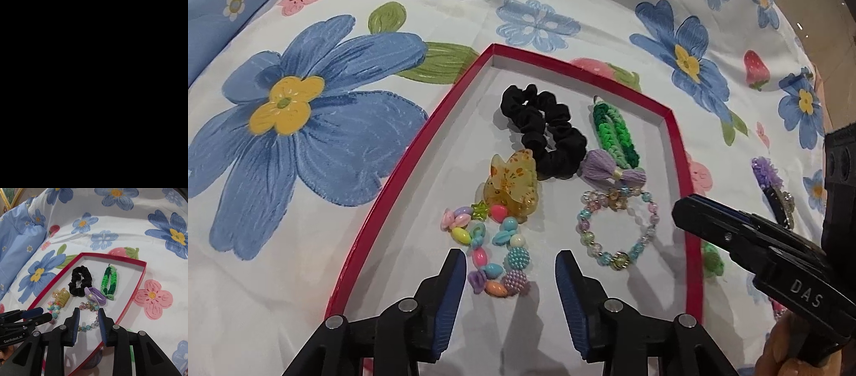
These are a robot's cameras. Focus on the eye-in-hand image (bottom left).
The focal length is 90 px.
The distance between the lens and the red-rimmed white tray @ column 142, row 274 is 15.0 centimeters.
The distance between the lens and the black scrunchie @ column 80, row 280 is 22.3 centimeters.
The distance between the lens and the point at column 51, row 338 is 5.7 centimeters.
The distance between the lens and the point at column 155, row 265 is 17.6 centimeters.
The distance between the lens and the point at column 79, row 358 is 10.7 centimeters.
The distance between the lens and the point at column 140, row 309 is 13.8 centimeters.
